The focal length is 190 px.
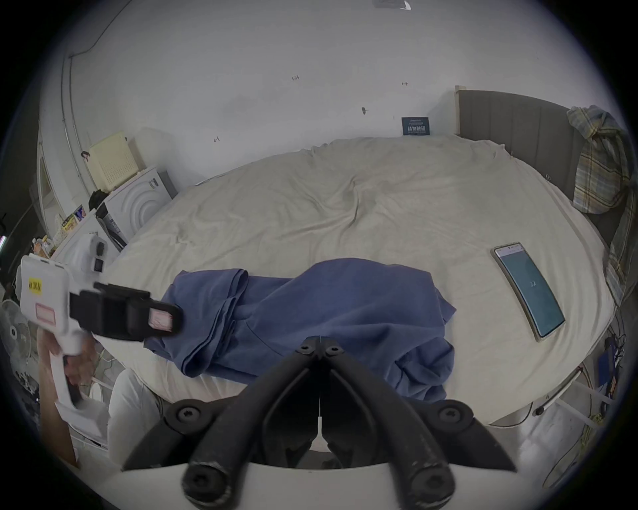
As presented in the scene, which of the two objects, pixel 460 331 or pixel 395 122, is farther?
pixel 395 122

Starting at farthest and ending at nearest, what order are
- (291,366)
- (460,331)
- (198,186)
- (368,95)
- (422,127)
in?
1. (198,186)
2. (422,127)
3. (368,95)
4. (460,331)
5. (291,366)

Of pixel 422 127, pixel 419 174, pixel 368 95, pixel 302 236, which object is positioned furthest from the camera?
pixel 422 127

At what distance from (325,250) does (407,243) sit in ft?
0.438

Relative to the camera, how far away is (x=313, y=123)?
3.103 feet

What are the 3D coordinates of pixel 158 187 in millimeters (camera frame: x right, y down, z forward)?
(-1276, -542, 1081)

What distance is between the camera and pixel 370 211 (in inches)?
13.57

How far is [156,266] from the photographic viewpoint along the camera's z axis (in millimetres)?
409

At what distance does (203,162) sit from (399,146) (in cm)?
132.4

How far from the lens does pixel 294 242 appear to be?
33.8 centimetres

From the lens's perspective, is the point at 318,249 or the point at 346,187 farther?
the point at 346,187

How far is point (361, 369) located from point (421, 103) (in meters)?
1.307

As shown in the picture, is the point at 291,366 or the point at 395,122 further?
the point at 395,122

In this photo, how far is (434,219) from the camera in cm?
29.7

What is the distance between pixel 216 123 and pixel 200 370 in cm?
140.2

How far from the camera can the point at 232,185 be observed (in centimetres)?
74.7

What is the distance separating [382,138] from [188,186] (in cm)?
138.6

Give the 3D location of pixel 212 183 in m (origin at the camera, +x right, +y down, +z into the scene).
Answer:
(-0.628, -0.421, 0.947)

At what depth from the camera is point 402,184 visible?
0.399 m

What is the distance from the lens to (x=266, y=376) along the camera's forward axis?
0.211ft

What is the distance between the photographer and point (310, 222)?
36.9cm

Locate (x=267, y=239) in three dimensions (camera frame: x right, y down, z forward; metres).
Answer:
(-0.103, -0.032, 0.365)
